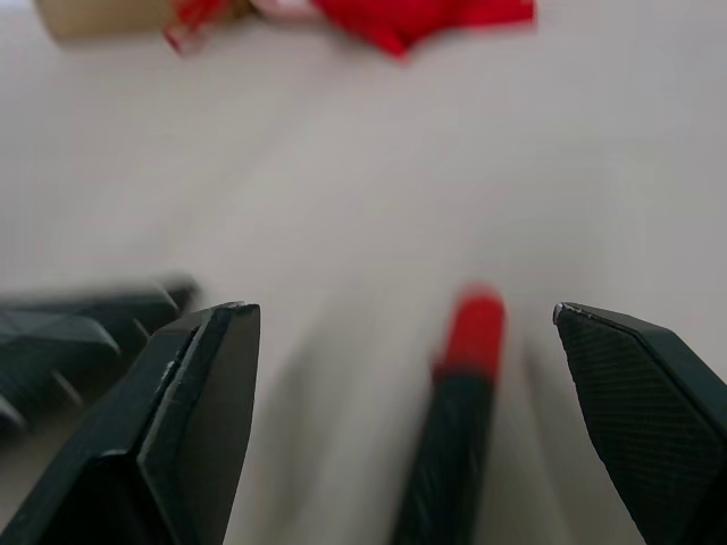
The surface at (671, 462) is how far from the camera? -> 63 millimeters.
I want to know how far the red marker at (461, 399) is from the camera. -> 109 millimeters.
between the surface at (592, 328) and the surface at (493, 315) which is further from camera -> The surface at (493, 315).
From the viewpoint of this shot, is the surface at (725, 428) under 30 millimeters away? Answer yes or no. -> No.
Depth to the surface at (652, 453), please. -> 67 millimeters.
